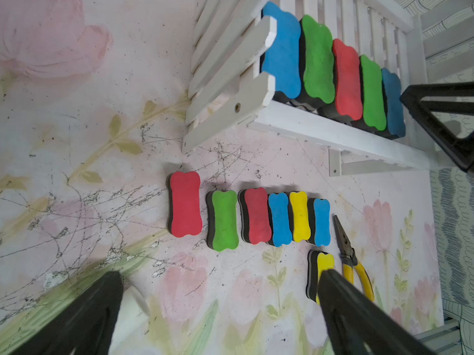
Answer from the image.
Question: How far to the left or right of where the gripper is pointing is the red eraser seen at (184, 182)? (in cm)
Answer: left: 4.3

Question: Approach-axis distance from fingertips to the red eraser seen at (184, 182), please. (in cm) Leave out the unit.
Answer: 14.9

